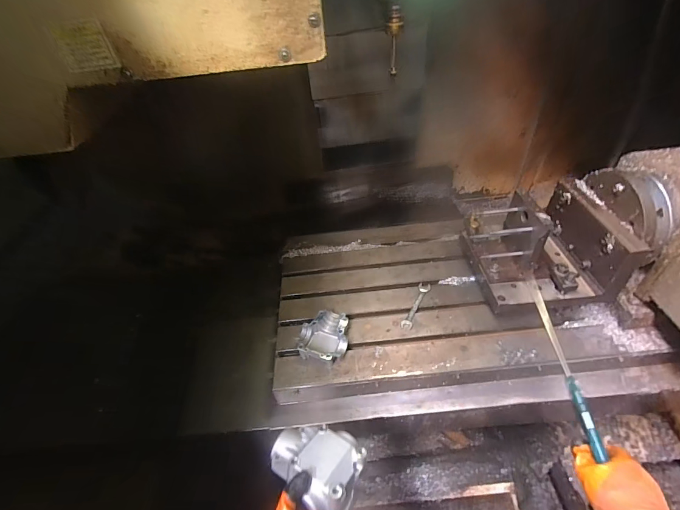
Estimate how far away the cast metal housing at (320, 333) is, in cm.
95.9
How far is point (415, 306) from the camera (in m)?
1.016
